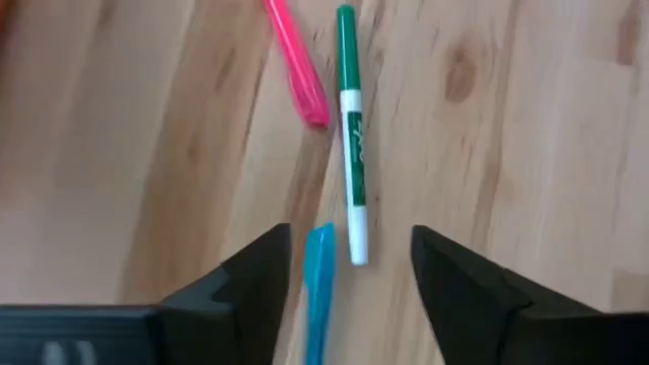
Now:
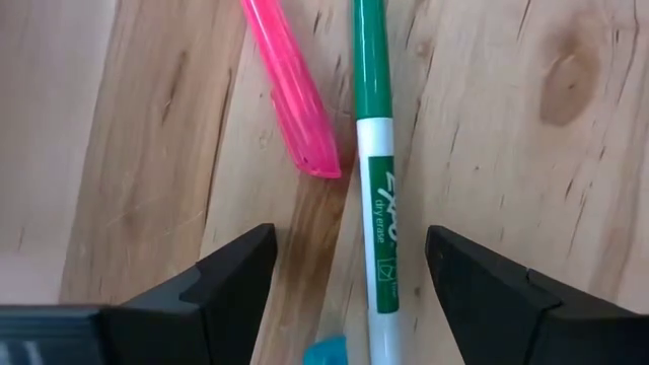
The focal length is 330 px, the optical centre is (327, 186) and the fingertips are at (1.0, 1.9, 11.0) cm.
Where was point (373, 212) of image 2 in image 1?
[350, 144]
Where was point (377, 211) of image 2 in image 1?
[352, 143]
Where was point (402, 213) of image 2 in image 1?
[366, 151]
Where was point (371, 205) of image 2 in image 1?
[349, 140]
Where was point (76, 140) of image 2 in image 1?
[160, 99]
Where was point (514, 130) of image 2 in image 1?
[431, 104]
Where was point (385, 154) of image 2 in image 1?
[357, 110]
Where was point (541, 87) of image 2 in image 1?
[445, 80]
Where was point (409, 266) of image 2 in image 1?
[372, 183]
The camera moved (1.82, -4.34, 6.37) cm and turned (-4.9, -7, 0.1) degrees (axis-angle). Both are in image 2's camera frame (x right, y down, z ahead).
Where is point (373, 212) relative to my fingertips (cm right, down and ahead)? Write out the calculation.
In image 1: (350, 144)
Lens distortion: small
With the camera's turn undone = (350, 144) rotated by (4.9, 7, -0.1) degrees = (392, 114)
Disparity in y = 114 - 212 = -98 px
Pixels from centre = 114 - 186 = -72 px
Depth = (focal length · move down - pixels from centre · move ahead) / disparity = (330 · (-4.34) - (-72) · 6.37) / (-98) = (-1432.2 - (-458.64)) / (-98) = -973.56 / (-98) = 9.9 cm
Right of the camera = (x - centre x) · depth / focal length = (373 - 327) · 9.9 / 330 = 1.4 cm
Down from the camera = (y - centre y) · depth / focal length = (212 - 186) · 9.9 / 330 = 0.8 cm
From the fingertips = (right, down, depth) - fingertips = (1.4, 0.8, 9.9) - (1.0, 1.9, 11.0) = (0.4, -1.1, -1.1) cm
If I closed now, would that point be between the fingertips? maybe
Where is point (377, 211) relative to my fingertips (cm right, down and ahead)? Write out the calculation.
In image 1: (352, 143)
Lens distortion: small
With the camera's turn undone = (352, 143) rotated by (4.9, 7, -0.1) degrees = (394, 113)
Disparity in y = 113 - 211 = -98 px
Pixels from centre = 113 - 186 = -73 px
Depth = (focal length · move down - pixels from centre · move ahead) / disparity = (330 · (-4.34) - (-73) · 6.37) / (-98) = (-1432.2 - (-465.01)) / (-98) = -967.19 / (-98) = 9.9 cm
Right of the camera = (x - centre x) · depth / focal length = (377 - 327) · 9.9 / 330 = 1.5 cm
Down from the camera = (y - centre y) · depth / focal length = (211 - 186) · 9.9 / 330 = 0.8 cm
From the fingertips = (right, down, depth) - fingertips = (1.5, 0.8, 9.9) - (1.0, 1.9, 11.0) = (0.5, -1.1, -1.1) cm
If I closed now, would that point be between the fingertips? maybe
